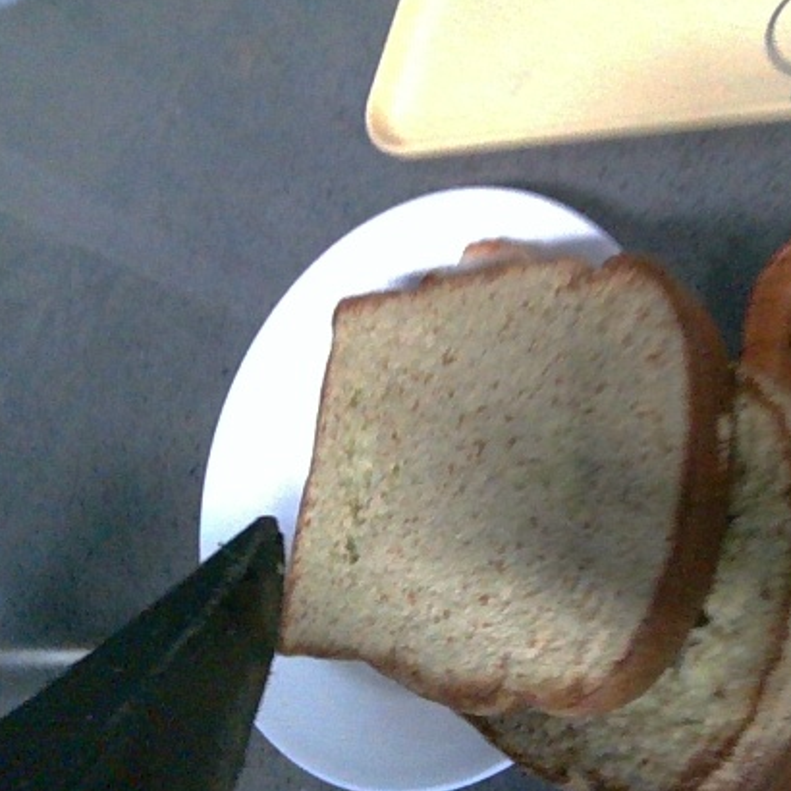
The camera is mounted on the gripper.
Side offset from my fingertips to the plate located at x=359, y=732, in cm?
Left by 5.6cm.

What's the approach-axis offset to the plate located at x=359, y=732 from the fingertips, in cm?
7.6cm.

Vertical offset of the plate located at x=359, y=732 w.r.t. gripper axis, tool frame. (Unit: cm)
Down by 15.1cm.

